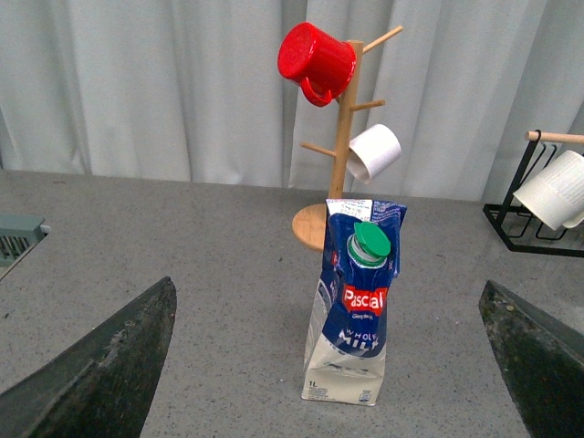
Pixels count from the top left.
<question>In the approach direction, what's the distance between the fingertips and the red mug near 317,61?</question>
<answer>0.369 meters</answer>
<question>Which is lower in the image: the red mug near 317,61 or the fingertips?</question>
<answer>the fingertips</answer>
